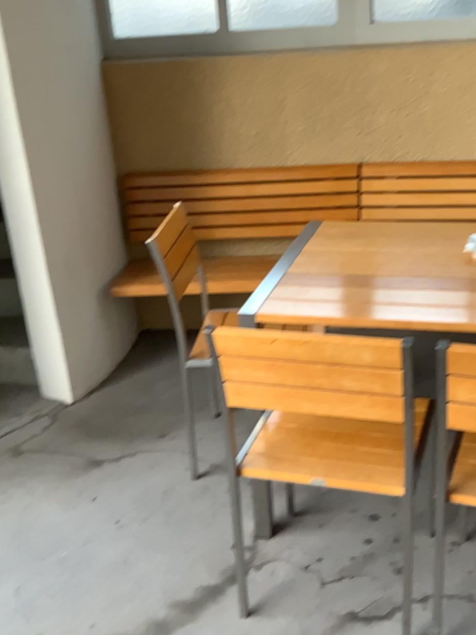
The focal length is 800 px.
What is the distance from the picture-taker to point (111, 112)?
3.60 m

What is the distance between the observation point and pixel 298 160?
355cm

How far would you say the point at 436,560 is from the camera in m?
2.23

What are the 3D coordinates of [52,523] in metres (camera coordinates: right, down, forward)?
(-0.60, 0.66, 2.56)

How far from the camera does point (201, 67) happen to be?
3479 millimetres

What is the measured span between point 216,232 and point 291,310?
1.57m

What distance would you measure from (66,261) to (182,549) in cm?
135

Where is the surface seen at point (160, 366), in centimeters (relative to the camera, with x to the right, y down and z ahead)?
(-36, 23, 368)

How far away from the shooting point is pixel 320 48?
3.44 metres

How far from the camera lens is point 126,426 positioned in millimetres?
3123

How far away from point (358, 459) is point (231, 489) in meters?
0.36

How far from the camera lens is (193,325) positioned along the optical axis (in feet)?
8.81

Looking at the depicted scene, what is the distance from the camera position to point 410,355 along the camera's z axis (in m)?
1.63

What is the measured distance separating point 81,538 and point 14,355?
4.10 feet

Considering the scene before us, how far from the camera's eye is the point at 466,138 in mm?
3372

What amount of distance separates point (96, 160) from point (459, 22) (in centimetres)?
167

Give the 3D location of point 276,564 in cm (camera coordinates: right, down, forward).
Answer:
(11, 72, 228)

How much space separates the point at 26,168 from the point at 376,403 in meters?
1.80
